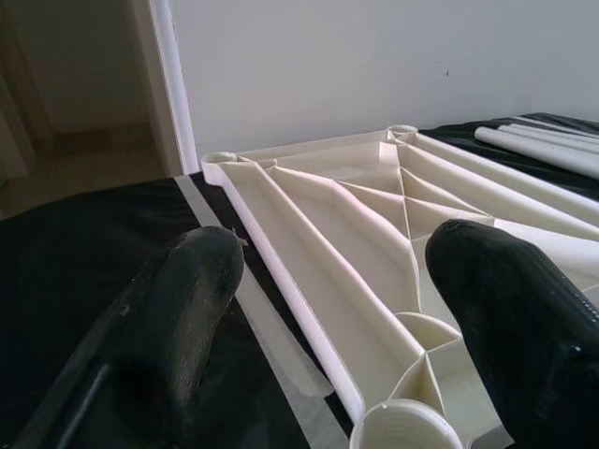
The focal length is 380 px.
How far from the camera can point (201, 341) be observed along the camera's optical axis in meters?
0.08

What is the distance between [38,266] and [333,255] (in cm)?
27.3

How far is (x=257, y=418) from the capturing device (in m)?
0.21

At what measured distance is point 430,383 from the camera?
0.20 m

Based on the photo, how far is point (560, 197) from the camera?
1.255 feet

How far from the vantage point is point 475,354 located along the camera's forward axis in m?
0.08

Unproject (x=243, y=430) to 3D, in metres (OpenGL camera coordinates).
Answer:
(-0.033, -0.114, -0.206)

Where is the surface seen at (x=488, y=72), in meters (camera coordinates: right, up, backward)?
(0.408, 0.331, -0.838)

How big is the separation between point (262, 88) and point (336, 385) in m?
0.53

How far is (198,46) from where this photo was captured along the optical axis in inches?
22.57

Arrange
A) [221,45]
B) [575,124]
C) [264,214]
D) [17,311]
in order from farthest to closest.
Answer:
[575,124] → [221,45] → [264,214] → [17,311]

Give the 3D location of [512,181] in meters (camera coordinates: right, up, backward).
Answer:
(0.242, 0.048, -0.440)

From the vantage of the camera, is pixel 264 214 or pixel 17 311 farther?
pixel 264 214

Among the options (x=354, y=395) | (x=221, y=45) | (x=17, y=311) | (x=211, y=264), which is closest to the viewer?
(x=211, y=264)

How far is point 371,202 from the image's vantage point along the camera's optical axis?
1.431 ft

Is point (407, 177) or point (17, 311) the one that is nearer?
point (17, 311)

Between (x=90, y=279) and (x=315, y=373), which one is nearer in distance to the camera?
(x=315, y=373)

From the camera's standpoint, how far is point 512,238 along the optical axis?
0.258ft

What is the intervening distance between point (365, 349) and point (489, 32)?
32.19 inches

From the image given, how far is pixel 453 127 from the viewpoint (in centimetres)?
80.1

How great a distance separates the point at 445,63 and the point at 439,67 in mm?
16

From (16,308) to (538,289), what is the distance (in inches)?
13.98

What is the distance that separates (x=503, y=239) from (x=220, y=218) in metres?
0.39
